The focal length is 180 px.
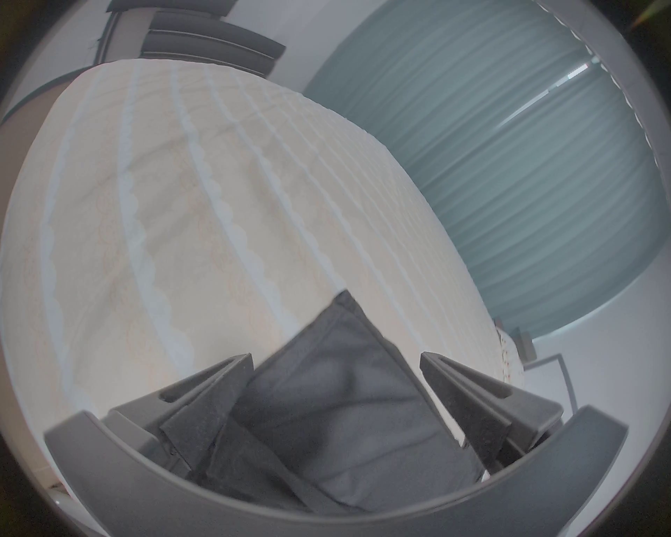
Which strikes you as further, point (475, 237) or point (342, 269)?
point (475, 237)

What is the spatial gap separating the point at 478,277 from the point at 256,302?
164.6 centimetres

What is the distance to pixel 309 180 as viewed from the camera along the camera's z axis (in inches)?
9.98

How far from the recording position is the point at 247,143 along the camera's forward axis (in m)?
0.20

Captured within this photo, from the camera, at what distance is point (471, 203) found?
3.598ft

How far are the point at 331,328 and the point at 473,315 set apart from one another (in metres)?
0.73

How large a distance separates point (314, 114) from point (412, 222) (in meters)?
0.45

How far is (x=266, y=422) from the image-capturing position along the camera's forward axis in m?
0.09

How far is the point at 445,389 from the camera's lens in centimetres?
6.5

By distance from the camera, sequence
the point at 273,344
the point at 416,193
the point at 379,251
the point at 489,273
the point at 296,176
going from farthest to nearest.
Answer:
the point at 489,273, the point at 416,193, the point at 379,251, the point at 296,176, the point at 273,344

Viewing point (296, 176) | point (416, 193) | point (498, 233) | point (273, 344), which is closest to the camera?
point (273, 344)

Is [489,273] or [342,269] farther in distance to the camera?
[489,273]

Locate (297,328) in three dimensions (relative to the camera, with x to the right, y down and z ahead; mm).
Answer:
(-30, 49, 145)

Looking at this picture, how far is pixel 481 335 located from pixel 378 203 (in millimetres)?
674

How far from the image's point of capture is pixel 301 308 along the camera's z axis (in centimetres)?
15.5

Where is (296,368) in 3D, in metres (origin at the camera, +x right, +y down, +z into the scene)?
(-0.027, 0.073, 0.123)

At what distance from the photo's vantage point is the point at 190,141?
144mm

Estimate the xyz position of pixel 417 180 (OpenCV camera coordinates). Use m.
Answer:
(0.660, -0.693, 1.267)

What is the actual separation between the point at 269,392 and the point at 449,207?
1.54 meters

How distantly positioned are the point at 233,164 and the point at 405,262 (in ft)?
1.06

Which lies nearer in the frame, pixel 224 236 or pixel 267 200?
pixel 224 236

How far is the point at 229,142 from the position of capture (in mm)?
180

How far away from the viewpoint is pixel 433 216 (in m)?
0.94
